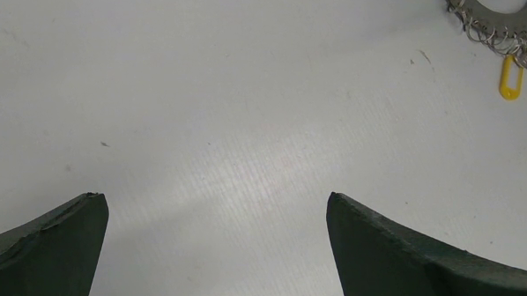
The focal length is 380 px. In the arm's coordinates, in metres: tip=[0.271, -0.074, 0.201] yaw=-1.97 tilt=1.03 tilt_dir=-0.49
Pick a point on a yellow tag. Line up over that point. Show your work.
Yellow tag: pixel (510, 93)
Where the gripper would land: (184, 206)
Error right in the picture ~ 0.319 m
Error up in the picture ~ 0.112 m
Picture right, in the arm's axes = (cos(yaw), sin(yaw)) = (cos(-1.97), sin(-1.97)) = (-0.389, -0.921)
Picture up, in the arm's axes = (-sin(yaw), cos(yaw)) = (0.921, -0.389)
Move = error right * picture right + error up * picture up = 0.319 * (-0.389, -0.921) + 0.112 * (0.921, -0.389) = (-0.021, -0.337) m
Target = tip + move = (0.271, -0.074) + (-0.021, -0.337) = (0.250, -0.411) m
Distance to move = sqrt((-0.021)**2 + (-0.337)**2) = 0.338 m
Lined up before the move (within 0.02 m)? 0.338 >= 0.02, so no
